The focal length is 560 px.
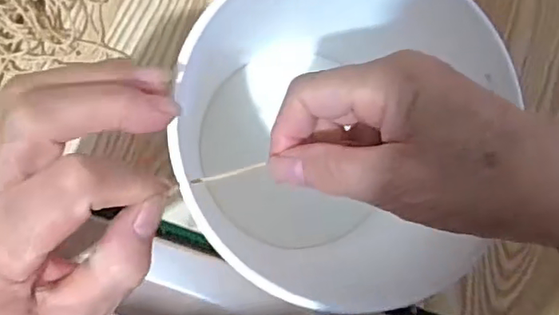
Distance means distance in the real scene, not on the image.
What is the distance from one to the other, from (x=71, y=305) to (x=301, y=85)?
0.407ft

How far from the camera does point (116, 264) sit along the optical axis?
209 millimetres

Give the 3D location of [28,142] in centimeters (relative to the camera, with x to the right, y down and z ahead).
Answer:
(-8.2, -0.5, 18.5)

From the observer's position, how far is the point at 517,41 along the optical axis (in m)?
0.411

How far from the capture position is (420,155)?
8.14 inches

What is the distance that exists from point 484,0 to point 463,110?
0.253 metres

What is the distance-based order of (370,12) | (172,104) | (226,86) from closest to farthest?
1. (172,104)
2. (370,12)
3. (226,86)

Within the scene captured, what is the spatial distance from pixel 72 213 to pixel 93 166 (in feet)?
0.057

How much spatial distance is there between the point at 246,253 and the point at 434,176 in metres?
0.184

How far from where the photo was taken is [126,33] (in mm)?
376

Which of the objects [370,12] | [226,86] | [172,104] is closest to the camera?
[172,104]

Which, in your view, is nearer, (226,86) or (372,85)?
(372,85)

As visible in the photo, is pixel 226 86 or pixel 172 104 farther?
pixel 226 86

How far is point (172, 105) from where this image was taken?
0.208 metres

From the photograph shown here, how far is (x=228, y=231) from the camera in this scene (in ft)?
1.181

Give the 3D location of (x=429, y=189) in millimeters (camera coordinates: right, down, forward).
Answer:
(56, 12, 206)

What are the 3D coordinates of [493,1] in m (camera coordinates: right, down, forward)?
(0.163, -0.119, 0.411)

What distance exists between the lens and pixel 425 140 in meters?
0.205

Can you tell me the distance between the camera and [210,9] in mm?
240

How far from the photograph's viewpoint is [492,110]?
0.199 m

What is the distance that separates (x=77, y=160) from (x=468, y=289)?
0.296 meters

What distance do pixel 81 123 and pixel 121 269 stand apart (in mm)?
57
